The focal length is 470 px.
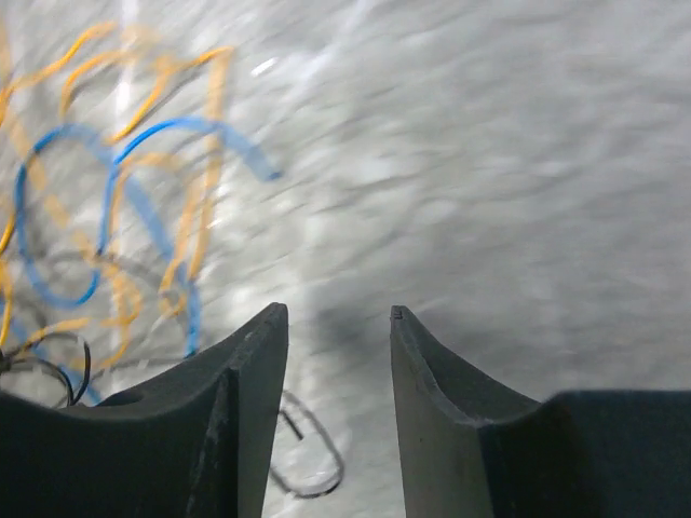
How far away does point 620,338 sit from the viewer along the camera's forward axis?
15.6cm

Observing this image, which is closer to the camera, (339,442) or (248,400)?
(248,400)

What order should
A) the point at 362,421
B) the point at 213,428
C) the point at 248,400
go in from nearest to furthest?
the point at 213,428 < the point at 248,400 < the point at 362,421

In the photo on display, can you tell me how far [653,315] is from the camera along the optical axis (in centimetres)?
15.4

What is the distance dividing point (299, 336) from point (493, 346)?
69 millimetres

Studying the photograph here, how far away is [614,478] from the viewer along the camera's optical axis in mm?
29

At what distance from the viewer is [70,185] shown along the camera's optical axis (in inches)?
6.84

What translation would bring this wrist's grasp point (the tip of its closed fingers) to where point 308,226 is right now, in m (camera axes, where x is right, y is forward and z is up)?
(-0.010, 0.015, 0.030)

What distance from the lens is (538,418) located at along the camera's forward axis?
0.036 m

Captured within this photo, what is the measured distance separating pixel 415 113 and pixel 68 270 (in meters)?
0.141

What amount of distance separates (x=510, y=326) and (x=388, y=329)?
4.2 cm

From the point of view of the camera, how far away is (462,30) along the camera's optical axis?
0.486 ft

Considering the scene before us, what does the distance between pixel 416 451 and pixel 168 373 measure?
4.9cm

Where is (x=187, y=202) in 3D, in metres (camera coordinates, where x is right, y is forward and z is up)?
(-0.057, 0.169, 0.020)

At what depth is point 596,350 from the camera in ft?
0.518

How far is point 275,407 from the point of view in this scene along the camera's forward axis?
12.3 cm

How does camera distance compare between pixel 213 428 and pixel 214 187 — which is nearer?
pixel 213 428

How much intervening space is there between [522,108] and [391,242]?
6.1cm

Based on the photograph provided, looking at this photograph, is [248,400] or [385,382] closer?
[248,400]

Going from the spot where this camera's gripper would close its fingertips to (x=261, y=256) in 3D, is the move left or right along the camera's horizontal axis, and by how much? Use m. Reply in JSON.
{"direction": "left", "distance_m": 0.027}

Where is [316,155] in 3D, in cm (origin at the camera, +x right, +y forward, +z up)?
(-1.0, 16.0, 3.5)

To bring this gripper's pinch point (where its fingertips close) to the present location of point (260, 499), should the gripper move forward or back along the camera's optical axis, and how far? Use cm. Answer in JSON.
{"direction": "back", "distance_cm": 4.2}

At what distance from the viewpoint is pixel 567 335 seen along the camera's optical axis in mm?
158

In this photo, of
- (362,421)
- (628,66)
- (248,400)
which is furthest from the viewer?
(362,421)

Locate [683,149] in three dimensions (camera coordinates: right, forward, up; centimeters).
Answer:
(10.7, 14.5, 3.5)

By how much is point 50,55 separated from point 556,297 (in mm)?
197

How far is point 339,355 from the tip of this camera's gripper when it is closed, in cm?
2.7
